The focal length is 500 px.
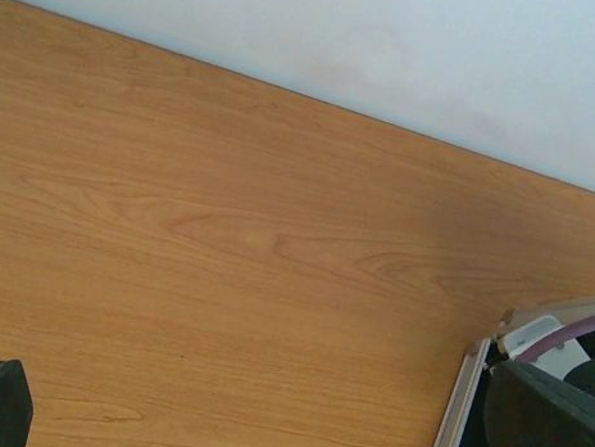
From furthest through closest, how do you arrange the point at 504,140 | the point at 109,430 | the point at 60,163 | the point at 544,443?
the point at 504,140 → the point at 60,163 → the point at 109,430 → the point at 544,443

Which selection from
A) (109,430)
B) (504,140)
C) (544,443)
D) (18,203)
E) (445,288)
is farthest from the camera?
(504,140)

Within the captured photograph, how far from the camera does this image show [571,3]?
477mm

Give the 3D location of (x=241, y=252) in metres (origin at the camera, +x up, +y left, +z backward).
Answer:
(-0.028, 0.055, -0.485)

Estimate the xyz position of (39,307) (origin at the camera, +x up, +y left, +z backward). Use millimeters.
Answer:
(-68, 209, -390)

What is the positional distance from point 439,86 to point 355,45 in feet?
0.38

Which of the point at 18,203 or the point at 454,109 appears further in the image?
the point at 454,109

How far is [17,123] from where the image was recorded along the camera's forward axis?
443mm

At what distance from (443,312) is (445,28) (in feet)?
0.96

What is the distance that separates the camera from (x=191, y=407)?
41.0 cm

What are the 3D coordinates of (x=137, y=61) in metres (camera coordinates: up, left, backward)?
(0.176, 0.173, -0.527)

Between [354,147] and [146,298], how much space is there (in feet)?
1.00

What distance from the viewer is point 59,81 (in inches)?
18.86

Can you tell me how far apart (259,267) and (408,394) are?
0.619ft

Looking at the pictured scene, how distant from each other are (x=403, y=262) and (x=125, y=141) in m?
0.32

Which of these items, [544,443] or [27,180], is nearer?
[544,443]

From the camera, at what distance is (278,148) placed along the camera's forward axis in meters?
0.56

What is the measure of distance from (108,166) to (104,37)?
0.525 feet

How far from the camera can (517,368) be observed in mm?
91

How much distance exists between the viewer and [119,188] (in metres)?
0.46

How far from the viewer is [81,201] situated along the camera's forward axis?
1.442ft

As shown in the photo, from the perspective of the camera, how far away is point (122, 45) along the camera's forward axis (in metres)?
0.53

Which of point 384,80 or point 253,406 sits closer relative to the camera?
point 253,406
